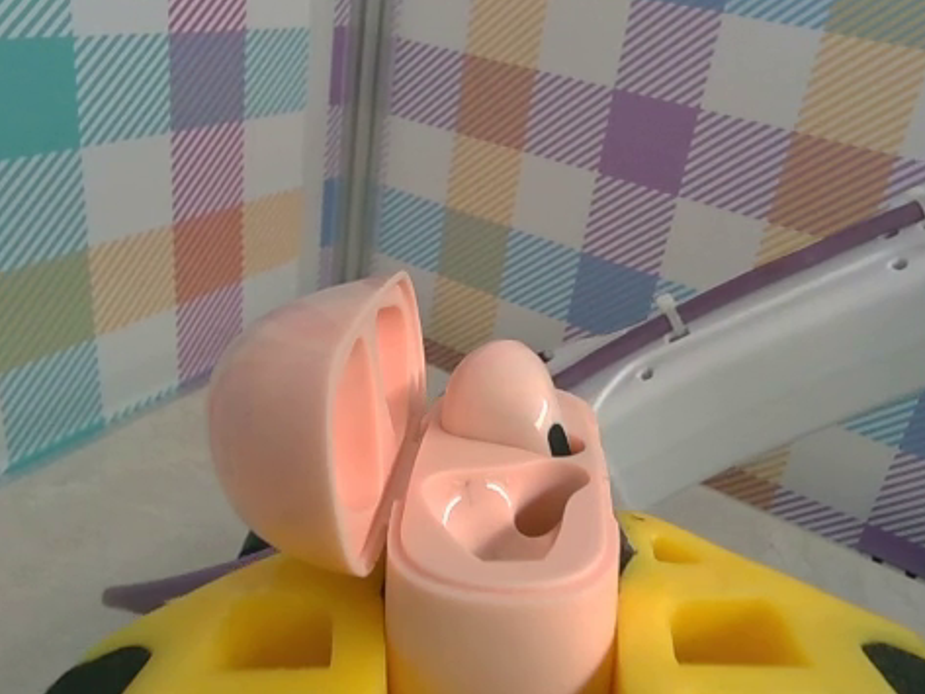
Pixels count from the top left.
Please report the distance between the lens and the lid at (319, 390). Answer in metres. ~0.061 m.
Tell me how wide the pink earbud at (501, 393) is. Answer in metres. ~0.012 m.
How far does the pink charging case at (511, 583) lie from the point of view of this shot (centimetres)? ~5.8 cm.
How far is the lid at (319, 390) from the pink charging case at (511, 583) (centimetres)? ~2.1 cm.
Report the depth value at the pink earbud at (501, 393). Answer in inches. ~3.3 in.
